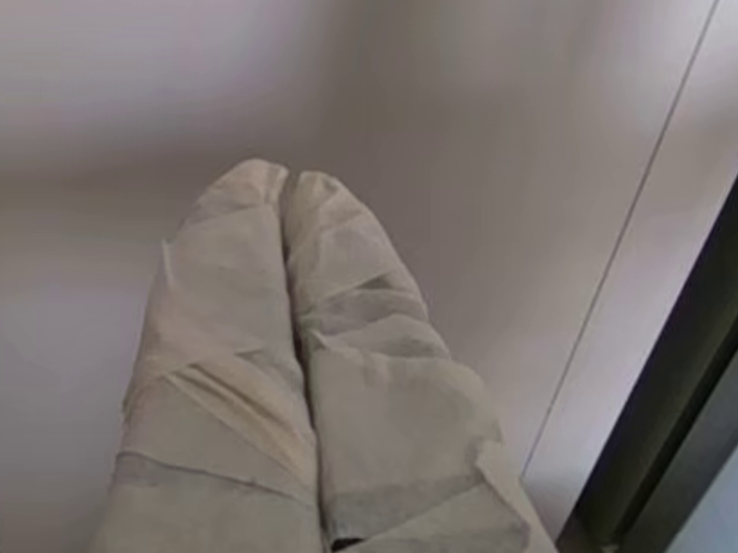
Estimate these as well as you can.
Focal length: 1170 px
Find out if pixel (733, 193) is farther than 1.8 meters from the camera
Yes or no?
No.
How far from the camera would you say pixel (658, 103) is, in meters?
0.752
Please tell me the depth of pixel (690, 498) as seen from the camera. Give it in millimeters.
1024
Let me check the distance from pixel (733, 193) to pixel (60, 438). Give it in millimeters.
526
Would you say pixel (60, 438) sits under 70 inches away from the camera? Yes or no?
Yes.
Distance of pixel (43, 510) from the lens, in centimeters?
94.6
